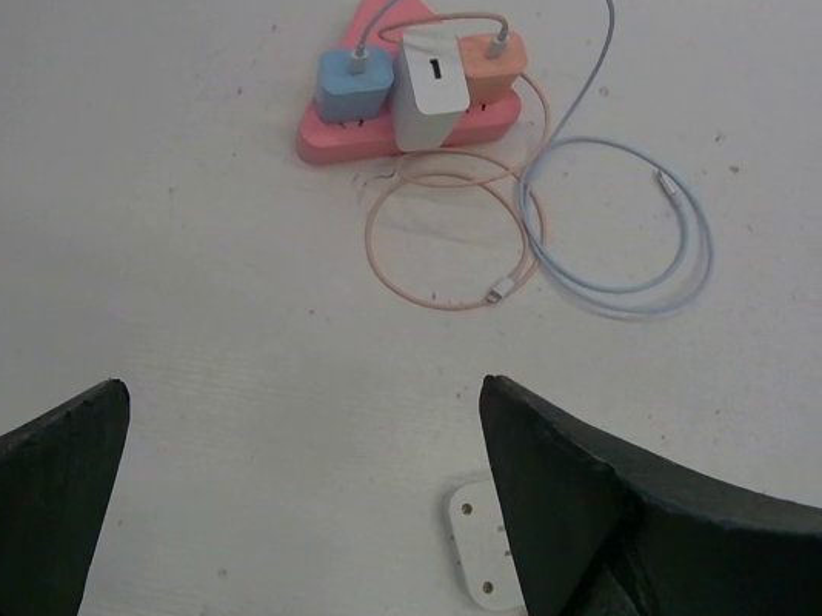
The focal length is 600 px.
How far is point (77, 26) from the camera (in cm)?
43.1
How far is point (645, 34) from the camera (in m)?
0.467
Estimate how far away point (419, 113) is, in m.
0.331
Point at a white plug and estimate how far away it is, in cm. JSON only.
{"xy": [430, 99], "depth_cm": 33.0}
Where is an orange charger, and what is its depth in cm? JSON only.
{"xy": [491, 76], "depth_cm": 35.5}
